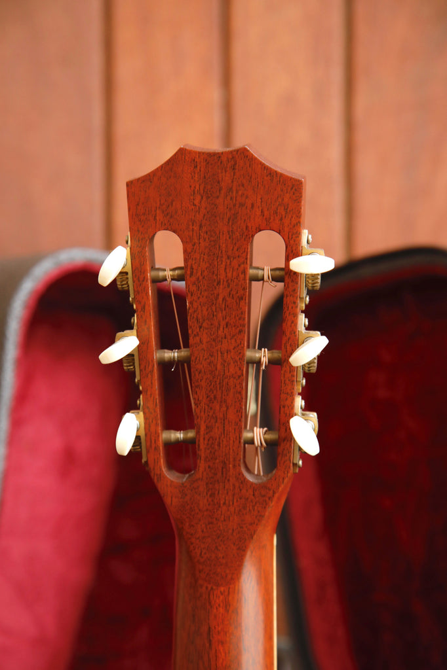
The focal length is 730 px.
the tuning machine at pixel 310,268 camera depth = 10.2 in
